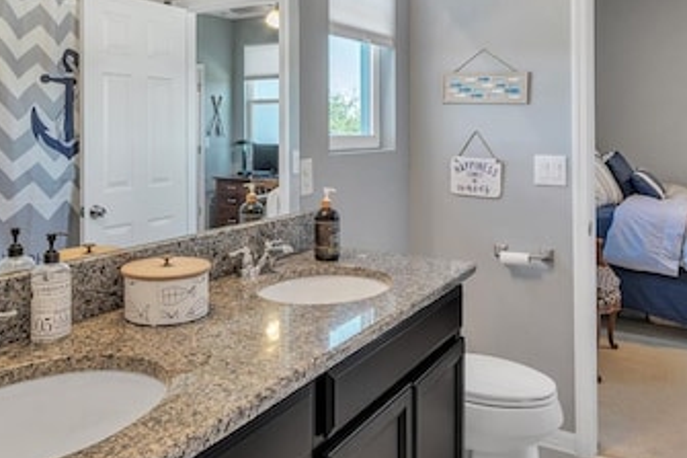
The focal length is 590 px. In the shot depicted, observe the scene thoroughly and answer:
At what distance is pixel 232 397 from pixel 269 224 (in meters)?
0.97

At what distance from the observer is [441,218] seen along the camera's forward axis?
8.93 ft

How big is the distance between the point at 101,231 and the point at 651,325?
3793mm

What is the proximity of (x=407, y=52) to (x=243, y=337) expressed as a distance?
1890 mm

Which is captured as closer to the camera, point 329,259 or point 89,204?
point 89,204

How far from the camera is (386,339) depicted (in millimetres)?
1375

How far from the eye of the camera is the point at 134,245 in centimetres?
141

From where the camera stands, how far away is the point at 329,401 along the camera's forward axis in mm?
1175

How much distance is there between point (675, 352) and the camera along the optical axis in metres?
3.62

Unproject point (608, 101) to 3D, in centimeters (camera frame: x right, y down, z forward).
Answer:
(238, -116, 530)

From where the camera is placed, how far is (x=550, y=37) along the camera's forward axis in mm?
2362

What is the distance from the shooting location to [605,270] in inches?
143

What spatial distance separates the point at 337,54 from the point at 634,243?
2.47 metres

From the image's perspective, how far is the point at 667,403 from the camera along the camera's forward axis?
3.00 meters

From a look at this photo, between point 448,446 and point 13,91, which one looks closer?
point 13,91

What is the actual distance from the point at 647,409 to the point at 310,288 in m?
2.06

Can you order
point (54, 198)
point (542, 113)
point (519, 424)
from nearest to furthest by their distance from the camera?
1. point (54, 198)
2. point (519, 424)
3. point (542, 113)

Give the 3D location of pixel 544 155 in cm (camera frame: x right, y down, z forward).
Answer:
(82, -31, 244)

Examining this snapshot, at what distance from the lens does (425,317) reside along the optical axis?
1.58 metres

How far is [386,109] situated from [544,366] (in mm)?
1266

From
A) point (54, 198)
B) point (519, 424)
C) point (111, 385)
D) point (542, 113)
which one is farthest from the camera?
point (542, 113)

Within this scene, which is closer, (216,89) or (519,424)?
(216,89)

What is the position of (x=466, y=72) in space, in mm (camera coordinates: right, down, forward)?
(543, -696, 2564)
